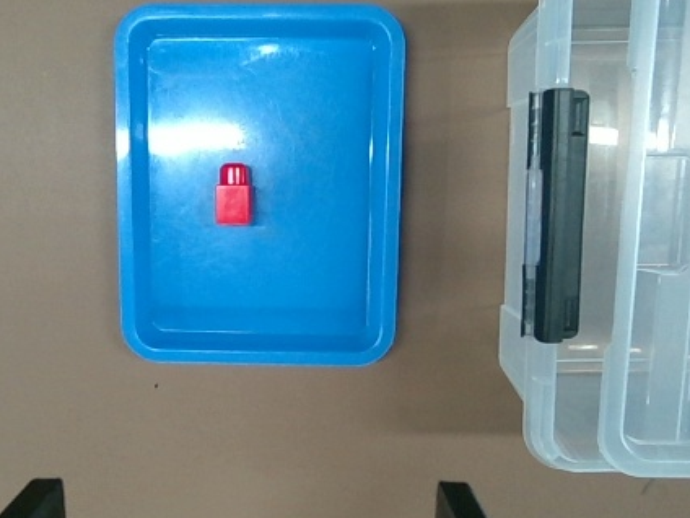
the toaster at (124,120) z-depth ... not in view
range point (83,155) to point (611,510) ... 65.8 centimeters
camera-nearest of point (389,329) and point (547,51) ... point (547,51)
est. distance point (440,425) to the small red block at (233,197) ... 31.5 centimeters
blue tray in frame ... yep
